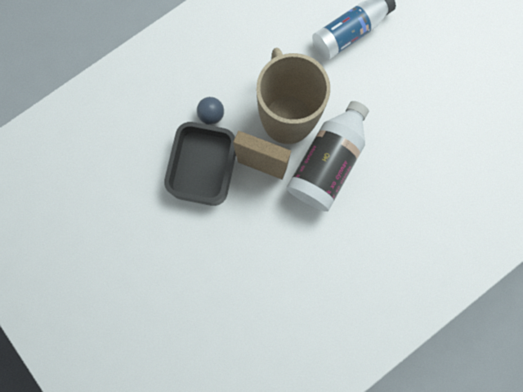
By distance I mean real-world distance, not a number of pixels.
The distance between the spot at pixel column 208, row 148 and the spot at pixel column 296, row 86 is 15.2 centimetres.
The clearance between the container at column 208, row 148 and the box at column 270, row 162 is 0.5 centimetres.
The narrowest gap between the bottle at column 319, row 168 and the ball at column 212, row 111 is 12.9 centimetres.
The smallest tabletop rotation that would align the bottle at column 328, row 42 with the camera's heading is 56°.
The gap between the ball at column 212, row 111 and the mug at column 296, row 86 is 5.1 centimetres.
